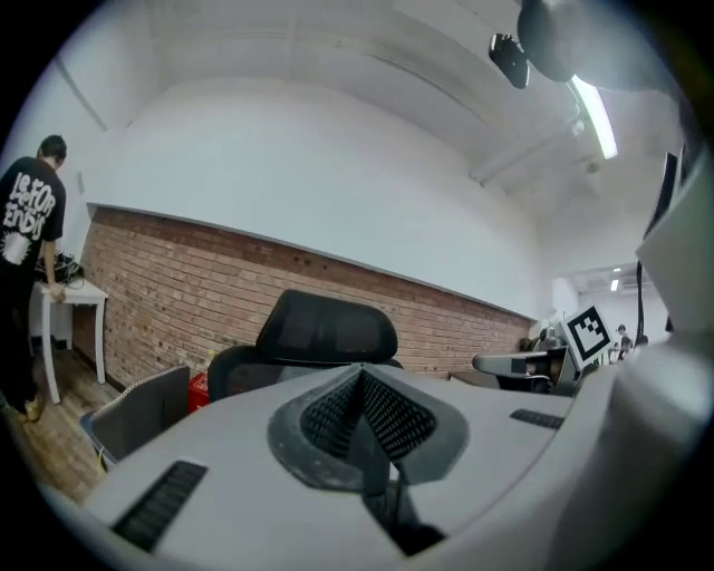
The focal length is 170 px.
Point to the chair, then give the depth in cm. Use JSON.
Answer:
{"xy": [324, 330], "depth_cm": 37.2}

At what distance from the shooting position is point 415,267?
108.2cm

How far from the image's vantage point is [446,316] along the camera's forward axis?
1267 mm

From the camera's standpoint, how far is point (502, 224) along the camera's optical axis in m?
1.499

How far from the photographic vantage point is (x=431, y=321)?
121.7 cm

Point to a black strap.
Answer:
(384, 497)

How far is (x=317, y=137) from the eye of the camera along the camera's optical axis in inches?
37.87

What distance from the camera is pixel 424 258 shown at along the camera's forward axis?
43.74 inches

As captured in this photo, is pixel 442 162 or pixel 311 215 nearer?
pixel 311 215

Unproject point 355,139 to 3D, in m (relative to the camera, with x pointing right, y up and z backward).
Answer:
(-0.005, 1.087, -1.044)

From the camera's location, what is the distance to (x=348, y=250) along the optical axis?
3.153 feet

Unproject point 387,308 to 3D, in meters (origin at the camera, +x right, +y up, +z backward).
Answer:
(0.216, -0.169, -1.126)

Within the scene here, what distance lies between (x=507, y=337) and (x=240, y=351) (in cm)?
240.4

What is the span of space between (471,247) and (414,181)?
73.6cm

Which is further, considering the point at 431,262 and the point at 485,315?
the point at 485,315

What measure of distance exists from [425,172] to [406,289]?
1.004 metres

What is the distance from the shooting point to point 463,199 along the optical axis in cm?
131.5

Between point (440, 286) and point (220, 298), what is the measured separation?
1438mm

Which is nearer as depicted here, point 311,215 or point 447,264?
point 311,215
